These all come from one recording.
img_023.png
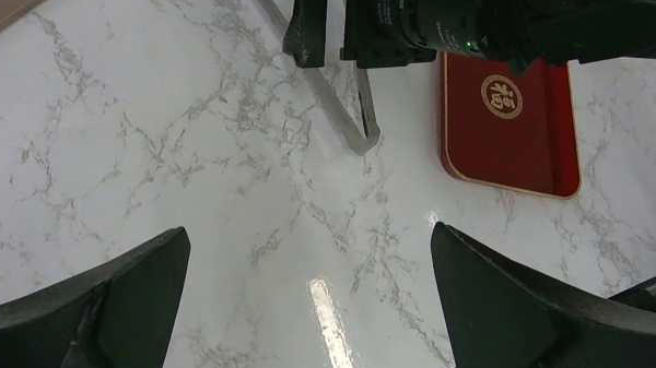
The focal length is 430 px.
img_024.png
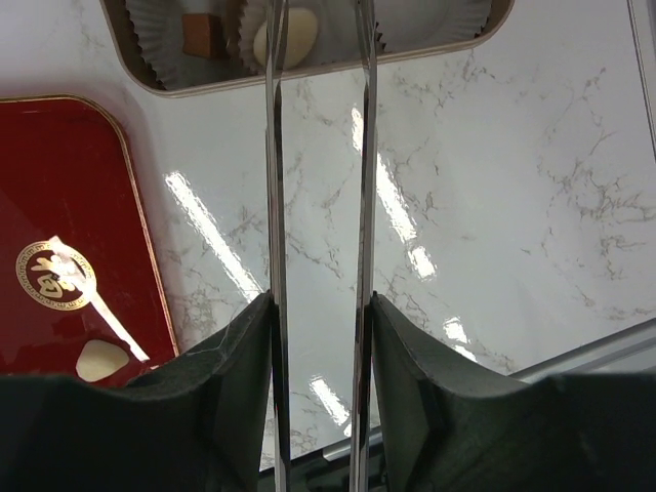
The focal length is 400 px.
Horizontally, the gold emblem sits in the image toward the left.
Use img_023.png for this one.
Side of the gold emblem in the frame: right.
